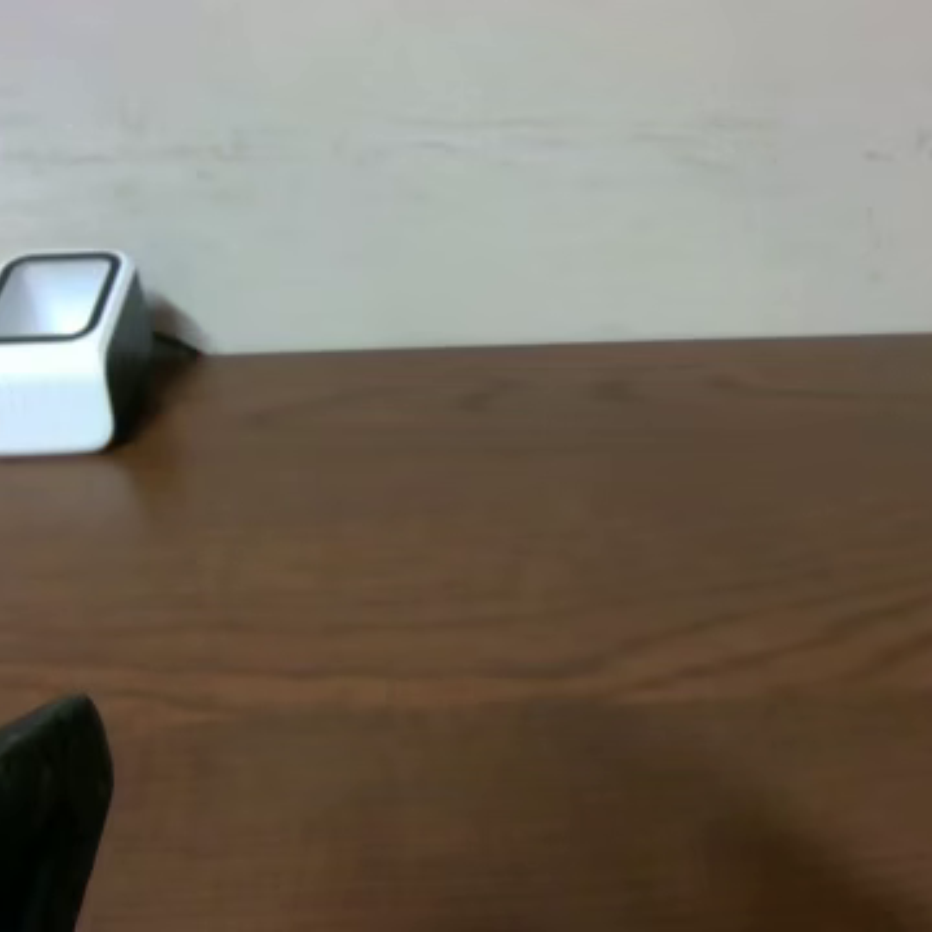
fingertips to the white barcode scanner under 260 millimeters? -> no
